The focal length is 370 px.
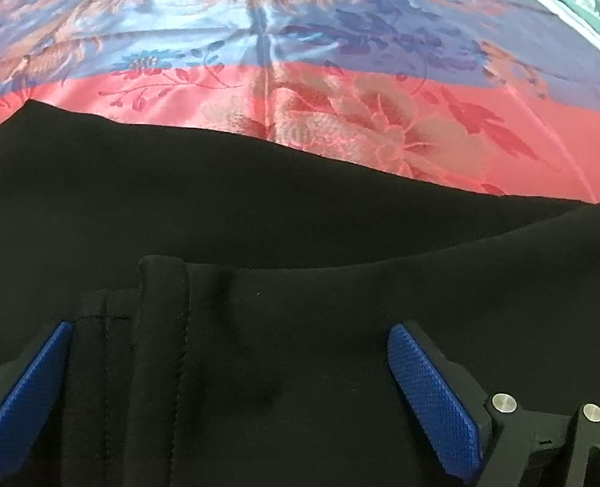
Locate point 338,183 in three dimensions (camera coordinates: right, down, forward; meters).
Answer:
(0.014, -0.021, 0.129)

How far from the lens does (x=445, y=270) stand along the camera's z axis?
12.2 cm

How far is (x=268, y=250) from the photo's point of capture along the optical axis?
0.115m

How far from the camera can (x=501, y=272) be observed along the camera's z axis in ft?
0.408

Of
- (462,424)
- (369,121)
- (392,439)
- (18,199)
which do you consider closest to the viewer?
(462,424)

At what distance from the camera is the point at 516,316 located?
0.118 meters

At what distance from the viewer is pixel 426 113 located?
210 mm

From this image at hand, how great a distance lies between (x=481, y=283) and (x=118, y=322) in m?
0.120

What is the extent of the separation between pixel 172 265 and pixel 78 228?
40 millimetres

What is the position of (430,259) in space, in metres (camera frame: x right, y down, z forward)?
(0.046, 0.006, 0.123)

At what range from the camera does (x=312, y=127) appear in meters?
0.182

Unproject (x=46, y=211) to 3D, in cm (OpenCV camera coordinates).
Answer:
(-9.0, -1.1, 10.9)

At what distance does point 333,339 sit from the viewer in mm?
104

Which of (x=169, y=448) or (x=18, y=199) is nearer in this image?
(x=169, y=448)

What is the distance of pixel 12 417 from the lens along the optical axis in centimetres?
5.4

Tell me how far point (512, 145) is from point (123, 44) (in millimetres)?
286

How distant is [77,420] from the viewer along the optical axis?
75 mm

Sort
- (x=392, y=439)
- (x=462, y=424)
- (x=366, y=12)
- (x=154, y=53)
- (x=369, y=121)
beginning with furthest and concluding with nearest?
(x=366, y=12)
(x=154, y=53)
(x=369, y=121)
(x=392, y=439)
(x=462, y=424)

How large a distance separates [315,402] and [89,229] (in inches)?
3.51

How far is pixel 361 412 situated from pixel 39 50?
34.4cm

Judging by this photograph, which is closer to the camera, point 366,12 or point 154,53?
point 154,53

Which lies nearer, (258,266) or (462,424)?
(462,424)

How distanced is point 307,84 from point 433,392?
185 mm
